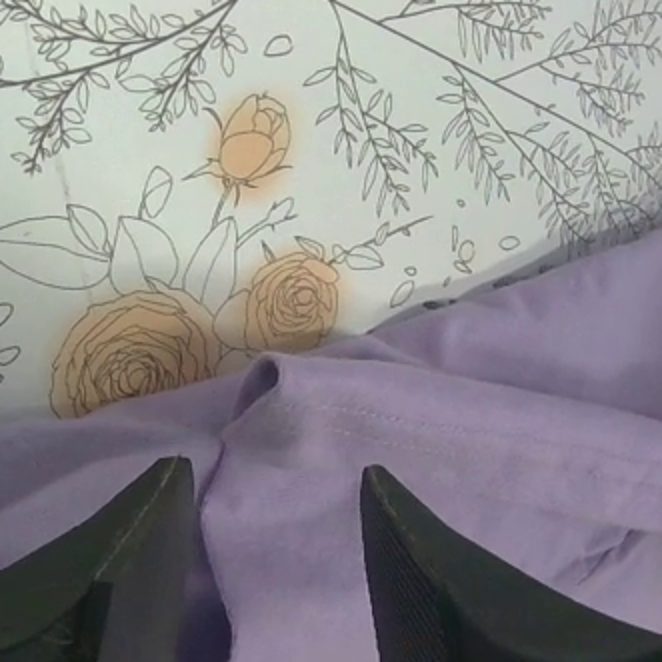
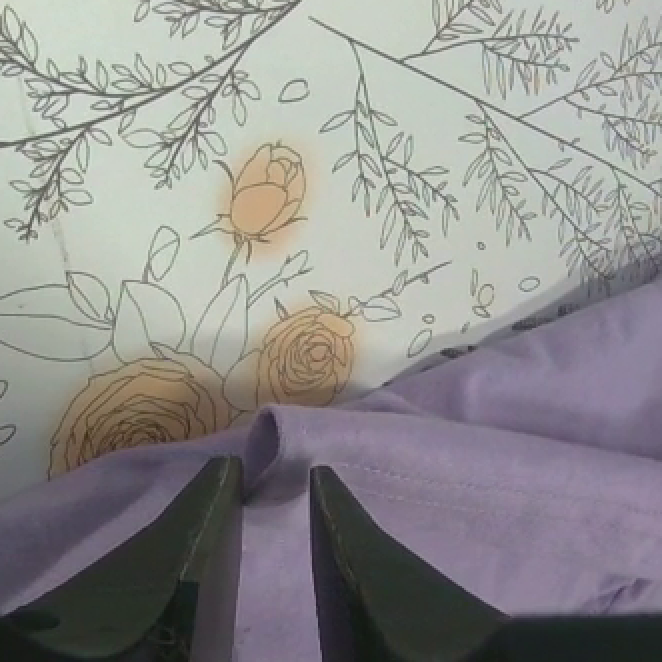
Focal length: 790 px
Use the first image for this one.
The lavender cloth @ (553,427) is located 89 mm from the end effector's fingertips.
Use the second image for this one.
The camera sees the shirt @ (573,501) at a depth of 186 mm.
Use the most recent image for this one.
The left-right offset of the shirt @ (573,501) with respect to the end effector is 72 mm right.
